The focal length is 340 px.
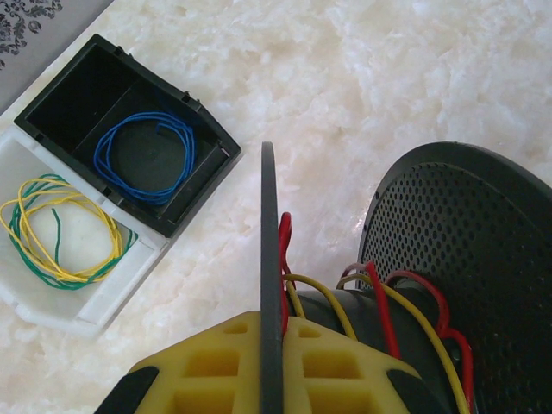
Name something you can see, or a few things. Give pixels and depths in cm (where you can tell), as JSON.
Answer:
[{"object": "white tray", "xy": [78, 316], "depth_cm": 31.6}, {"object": "yellow wire", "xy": [332, 302]}, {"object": "blue wire coil", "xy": [147, 150]}, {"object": "yellow-green coil", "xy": [61, 232], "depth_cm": 37.4}, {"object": "black tray", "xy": [51, 94], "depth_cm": 32.8}]

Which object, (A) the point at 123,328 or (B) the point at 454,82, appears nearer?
(A) the point at 123,328

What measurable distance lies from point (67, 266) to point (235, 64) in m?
0.30

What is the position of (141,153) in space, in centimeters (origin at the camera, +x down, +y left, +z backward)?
(-6.4, 14.9, -39.0)

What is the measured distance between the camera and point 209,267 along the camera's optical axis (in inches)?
14.37

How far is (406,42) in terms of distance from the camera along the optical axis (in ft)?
1.34

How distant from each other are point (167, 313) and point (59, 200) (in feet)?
0.57

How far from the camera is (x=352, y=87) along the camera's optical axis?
1.310 ft

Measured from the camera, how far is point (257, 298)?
1.173 ft

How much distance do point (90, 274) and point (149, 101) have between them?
8.16 inches

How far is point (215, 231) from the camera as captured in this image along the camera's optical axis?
37.2 centimetres

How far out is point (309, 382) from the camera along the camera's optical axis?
0.200 feet

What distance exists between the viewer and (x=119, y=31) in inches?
16.89

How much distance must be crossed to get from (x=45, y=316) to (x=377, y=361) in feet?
1.06

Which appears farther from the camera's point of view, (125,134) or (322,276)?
(125,134)

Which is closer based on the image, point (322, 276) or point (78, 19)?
point (322, 276)

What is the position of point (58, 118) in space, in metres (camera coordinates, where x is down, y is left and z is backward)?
(-0.095, 0.221, -0.351)

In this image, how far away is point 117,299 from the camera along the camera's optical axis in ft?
1.09
